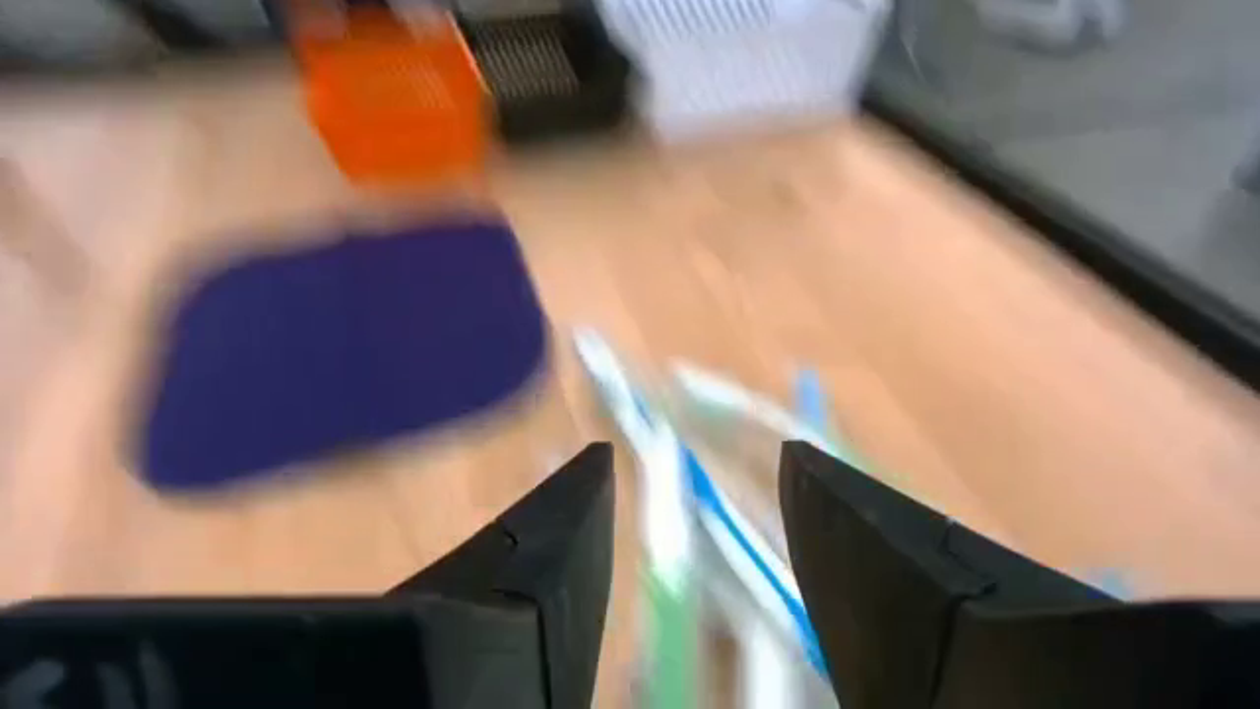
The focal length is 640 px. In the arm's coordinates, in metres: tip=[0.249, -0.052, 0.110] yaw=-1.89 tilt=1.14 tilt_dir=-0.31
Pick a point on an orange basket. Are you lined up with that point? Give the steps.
Orange basket: at (430, 119)
Where the gripper would land if lowered straight down: (674, 677)
Offset right in the picture ≈ -0.141 m
Offset up in the picture ≈ 0.328 m
Picture right, in the arm's axes = (cos(yaw), sin(yaw)) = (cos(-1.89), sin(-1.89)) = (-0.314, -0.949)
Picture up, in the arm's axes = (-sin(yaw), cos(yaw)) = (0.949, -0.314)
Move = offset right * picture right + offset up * picture up = -0.141 * (-0.314, -0.949) + 0.328 * (0.949, -0.314) = (0.356, 0.031) m
Target = tip + move = (0.249, -0.052) + (0.356, 0.031) = (0.605, -0.021) m
Distance to move = sqrt(0.356^2 + 0.031^2) = 0.357 m
Lined up (within 0.02 m)? 0.357 >= 0.02, so no
